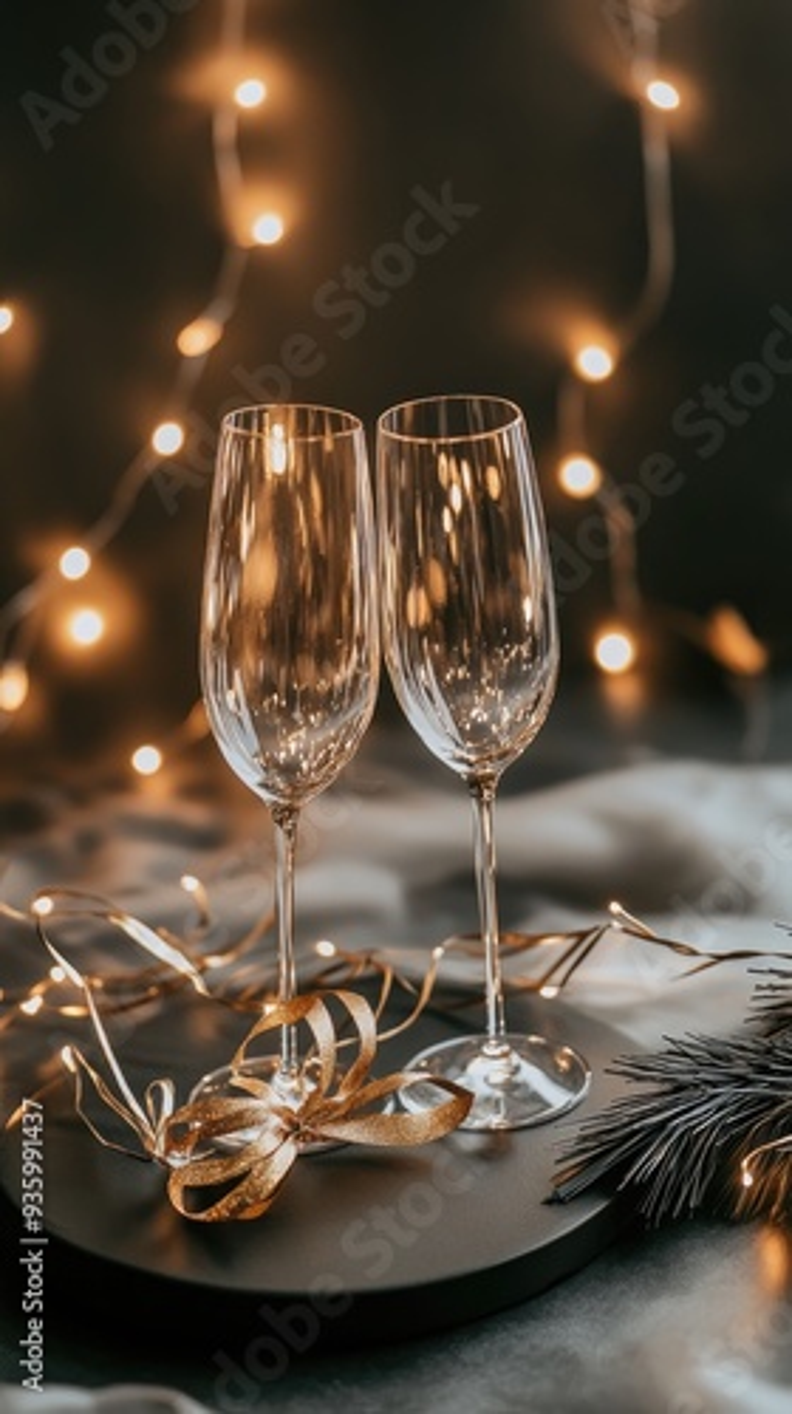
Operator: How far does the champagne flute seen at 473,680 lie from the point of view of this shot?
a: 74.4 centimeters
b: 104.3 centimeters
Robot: b: 104.3 centimeters
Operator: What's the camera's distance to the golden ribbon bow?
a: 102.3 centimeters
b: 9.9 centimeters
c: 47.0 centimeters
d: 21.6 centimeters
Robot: a: 102.3 centimeters
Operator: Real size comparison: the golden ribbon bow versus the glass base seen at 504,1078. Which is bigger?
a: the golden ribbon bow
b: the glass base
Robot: a: the golden ribbon bow
